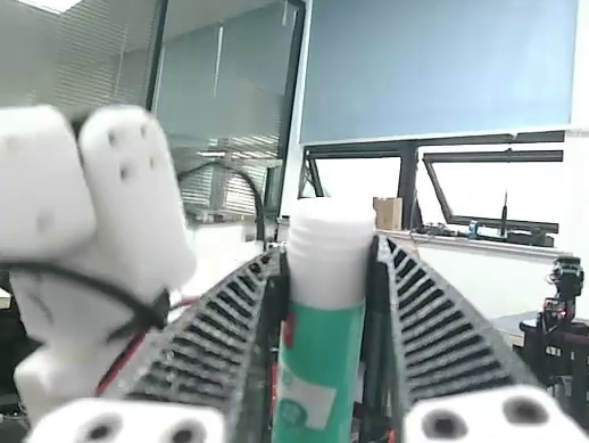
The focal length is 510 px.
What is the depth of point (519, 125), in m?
2.319
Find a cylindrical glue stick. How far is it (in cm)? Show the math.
Position in the image: (321, 353)
Edges: (286, 318), (362, 325)
Size in pixels = √((362 - 286)² + (325 - 318)²) = 76 px
Physical size ≈ 1.9 cm
Depth = focal length · physical size / size in pixels = 510 · 1.9 / 76 = 12.8 cm
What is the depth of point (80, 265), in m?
0.168
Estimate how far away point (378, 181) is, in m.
2.891
